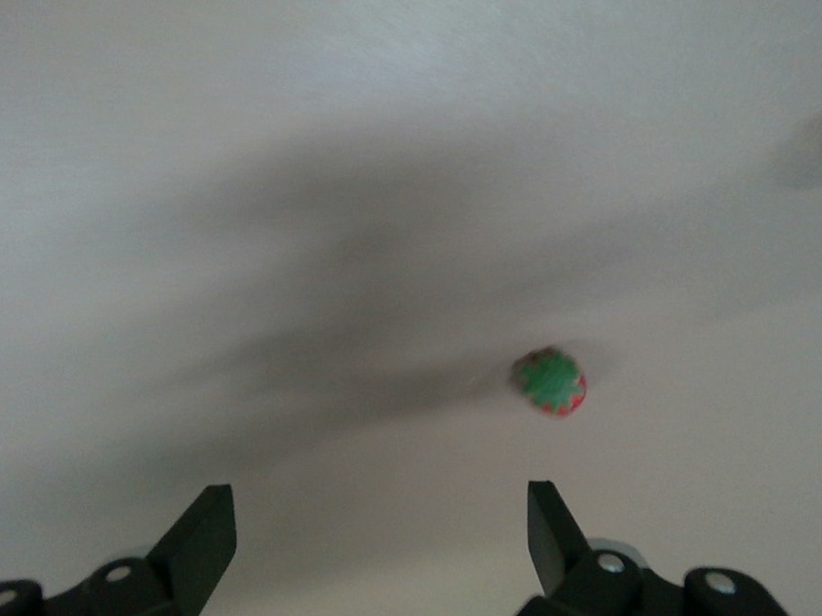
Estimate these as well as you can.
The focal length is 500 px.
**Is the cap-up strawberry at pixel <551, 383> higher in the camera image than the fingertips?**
Yes.

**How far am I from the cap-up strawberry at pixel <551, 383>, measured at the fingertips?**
The cap-up strawberry at pixel <551, 383> is 12.1 centimetres away.

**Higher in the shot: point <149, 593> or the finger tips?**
In the shot, the finger tips appear higher than point <149, 593>.

